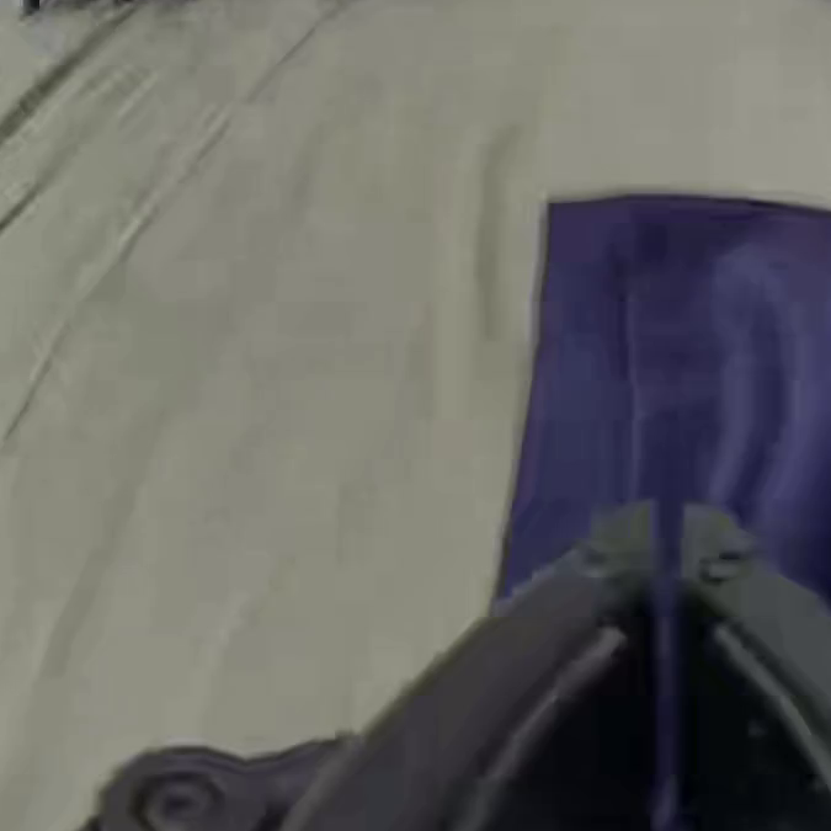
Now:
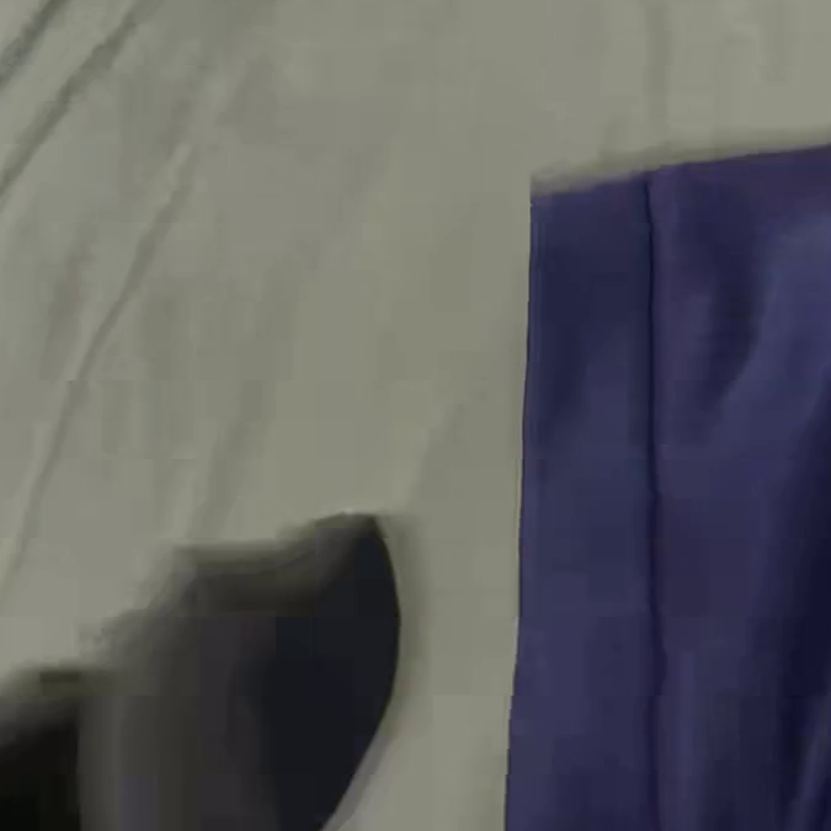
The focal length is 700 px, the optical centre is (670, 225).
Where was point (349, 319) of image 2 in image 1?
[189, 498]
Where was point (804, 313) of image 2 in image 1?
[605, 503]
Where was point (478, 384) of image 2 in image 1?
[294, 567]
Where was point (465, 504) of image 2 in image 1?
[276, 678]
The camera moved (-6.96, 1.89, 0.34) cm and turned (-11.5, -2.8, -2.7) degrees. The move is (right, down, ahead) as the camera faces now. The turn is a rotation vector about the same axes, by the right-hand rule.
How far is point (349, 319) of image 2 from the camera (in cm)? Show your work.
Match in image 1: (189, 498)
Lens distortion: too large to triangulate
Depth ≈ 27.2 cm
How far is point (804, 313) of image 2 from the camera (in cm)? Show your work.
Match in image 1: (605, 503)
Lens distortion: too large to triangulate
Depth ≈ 27.5 cm
